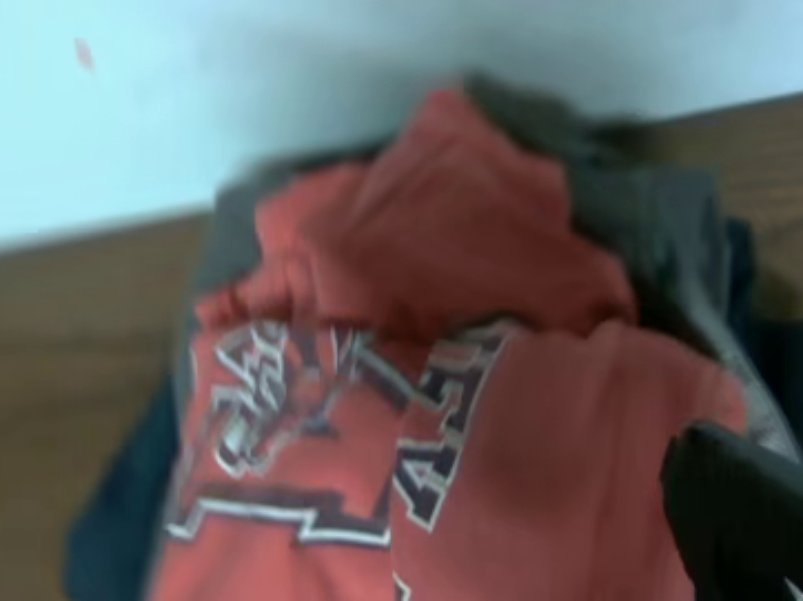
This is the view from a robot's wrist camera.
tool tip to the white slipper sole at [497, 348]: Not in this picture
the red T-shirt at [466, 360] range from camera: 22.4 cm
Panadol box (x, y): Not in the image
